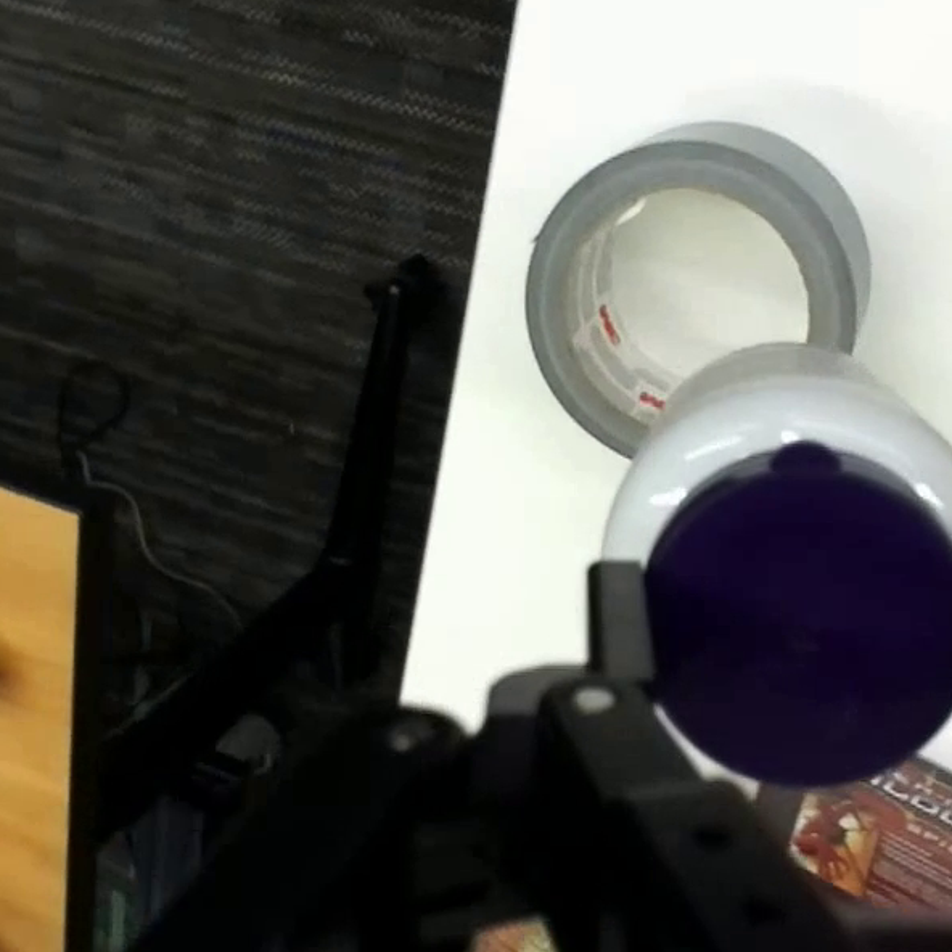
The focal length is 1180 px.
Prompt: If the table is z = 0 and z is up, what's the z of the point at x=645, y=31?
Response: approx. 0 mm

